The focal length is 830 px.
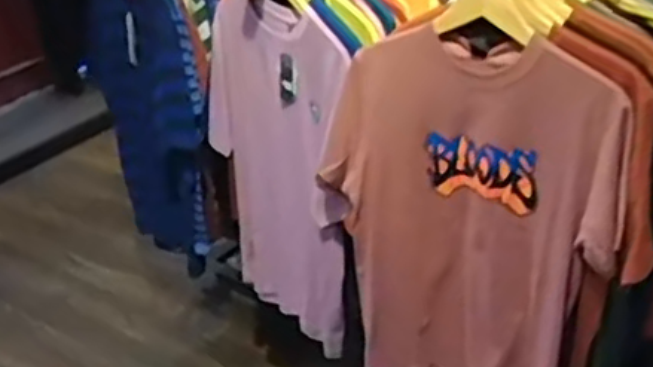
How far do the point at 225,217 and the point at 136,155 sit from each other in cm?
28.1

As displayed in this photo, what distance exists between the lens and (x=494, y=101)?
130.5 centimetres

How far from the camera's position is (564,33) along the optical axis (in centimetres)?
125.5

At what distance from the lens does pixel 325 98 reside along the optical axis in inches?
61.29

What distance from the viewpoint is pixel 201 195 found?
2.048 m

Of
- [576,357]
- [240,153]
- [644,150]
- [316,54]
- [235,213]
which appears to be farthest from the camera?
[235,213]

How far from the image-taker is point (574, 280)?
4.356 ft

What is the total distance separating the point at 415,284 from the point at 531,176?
1.104 feet

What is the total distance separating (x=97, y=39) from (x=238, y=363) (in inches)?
37.74

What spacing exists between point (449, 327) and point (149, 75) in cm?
89.8

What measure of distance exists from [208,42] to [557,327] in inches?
38.12

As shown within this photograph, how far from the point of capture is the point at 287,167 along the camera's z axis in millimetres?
1695

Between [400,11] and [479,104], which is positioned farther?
[400,11]

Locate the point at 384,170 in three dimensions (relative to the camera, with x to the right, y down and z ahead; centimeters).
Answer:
(9.9, -2.2, 147.1)

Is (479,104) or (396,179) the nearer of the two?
(479,104)

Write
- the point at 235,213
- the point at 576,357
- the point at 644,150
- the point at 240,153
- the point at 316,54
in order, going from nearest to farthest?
1. the point at 644,150
2. the point at 576,357
3. the point at 316,54
4. the point at 240,153
5. the point at 235,213

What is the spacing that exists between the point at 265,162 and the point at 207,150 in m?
0.253

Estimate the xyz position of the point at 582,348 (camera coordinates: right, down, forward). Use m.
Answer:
(0.401, 0.262, 1.335)

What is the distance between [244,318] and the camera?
2.521 metres

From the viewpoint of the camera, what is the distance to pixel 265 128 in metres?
1.736

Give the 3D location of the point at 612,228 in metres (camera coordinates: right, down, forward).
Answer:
(0.413, 0.068, 1.257)

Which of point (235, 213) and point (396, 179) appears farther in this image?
point (235, 213)

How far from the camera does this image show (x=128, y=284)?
8.571 feet
